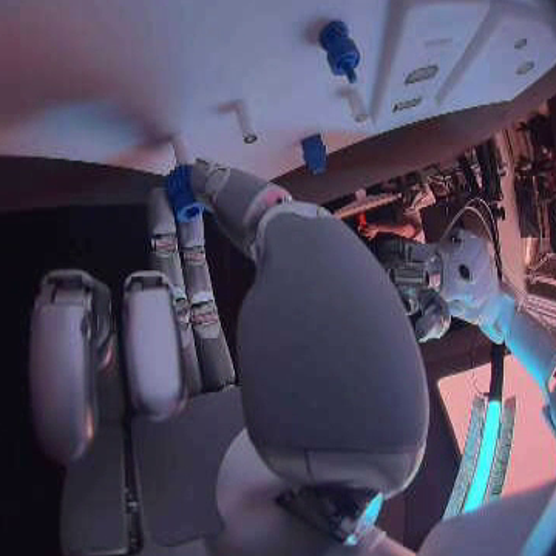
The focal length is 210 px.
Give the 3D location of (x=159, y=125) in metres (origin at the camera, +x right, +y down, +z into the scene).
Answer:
(-0.057, -0.063, 0.082)

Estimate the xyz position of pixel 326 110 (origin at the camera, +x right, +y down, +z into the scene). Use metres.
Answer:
(0.039, -0.095, 0.130)

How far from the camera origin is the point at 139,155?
9.4 centimetres

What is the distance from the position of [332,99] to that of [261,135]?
54mm

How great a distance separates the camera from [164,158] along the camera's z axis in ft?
0.360

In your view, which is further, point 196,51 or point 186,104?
point 186,104

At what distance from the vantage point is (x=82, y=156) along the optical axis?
0.066 m

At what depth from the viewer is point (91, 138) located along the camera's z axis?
0.062m

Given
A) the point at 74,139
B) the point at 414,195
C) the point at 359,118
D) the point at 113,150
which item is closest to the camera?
the point at 74,139

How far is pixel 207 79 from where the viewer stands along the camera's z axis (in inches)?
2.79

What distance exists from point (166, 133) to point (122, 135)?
2.4 centimetres

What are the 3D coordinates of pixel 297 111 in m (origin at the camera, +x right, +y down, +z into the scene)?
(0.016, -0.088, 0.123)

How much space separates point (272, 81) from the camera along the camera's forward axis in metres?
0.088

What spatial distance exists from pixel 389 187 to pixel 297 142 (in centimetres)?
149.5

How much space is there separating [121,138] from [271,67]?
0.259 ft

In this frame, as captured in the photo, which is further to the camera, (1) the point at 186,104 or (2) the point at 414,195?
(2) the point at 414,195

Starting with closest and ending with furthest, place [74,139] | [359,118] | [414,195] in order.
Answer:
[74,139]
[359,118]
[414,195]

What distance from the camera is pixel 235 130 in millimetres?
118

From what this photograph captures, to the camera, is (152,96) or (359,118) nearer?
(152,96)

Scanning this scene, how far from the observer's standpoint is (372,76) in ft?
0.332

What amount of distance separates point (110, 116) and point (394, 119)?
217mm

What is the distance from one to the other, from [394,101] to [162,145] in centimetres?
16.2

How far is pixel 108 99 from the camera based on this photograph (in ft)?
0.169
